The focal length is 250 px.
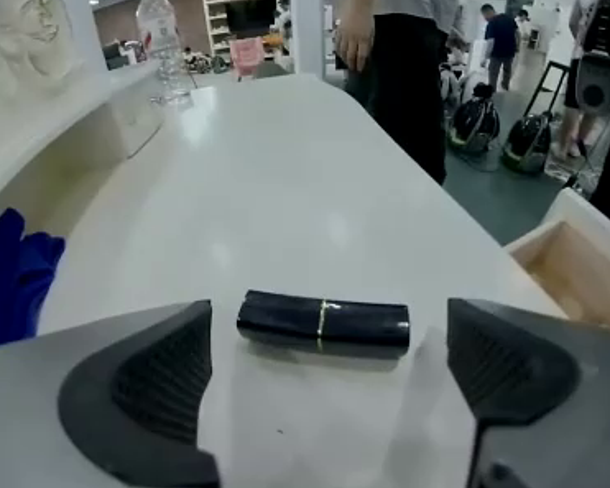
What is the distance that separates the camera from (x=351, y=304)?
112mm

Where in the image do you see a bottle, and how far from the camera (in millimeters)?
(158, 40), 294 millimeters

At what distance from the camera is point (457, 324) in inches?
2.99

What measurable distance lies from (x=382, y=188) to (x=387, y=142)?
8.3 cm

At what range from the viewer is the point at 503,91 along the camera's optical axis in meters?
2.34

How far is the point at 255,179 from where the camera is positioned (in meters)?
0.21

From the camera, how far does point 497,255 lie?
134 mm

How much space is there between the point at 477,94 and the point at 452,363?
6.707ft

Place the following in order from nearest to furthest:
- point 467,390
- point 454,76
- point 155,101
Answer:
point 467,390
point 155,101
point 454,76

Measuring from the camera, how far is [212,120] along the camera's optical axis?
0.31m

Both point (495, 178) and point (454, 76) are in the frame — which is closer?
point (495, 178)

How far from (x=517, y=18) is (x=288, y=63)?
10.203 feet

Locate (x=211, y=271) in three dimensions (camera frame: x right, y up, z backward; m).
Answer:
(-0.057, -0.018, -0.153)

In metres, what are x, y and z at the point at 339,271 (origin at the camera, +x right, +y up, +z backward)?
(0.020, -0.016, -0.145)

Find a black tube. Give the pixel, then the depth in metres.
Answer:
(323,324), 0.106 metres

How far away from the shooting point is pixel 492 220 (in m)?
1.15

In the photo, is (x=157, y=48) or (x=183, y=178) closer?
(x=183, y=178)

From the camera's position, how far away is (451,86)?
6.629ft

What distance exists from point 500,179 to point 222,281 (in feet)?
6.13

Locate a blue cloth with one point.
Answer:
(0,290)
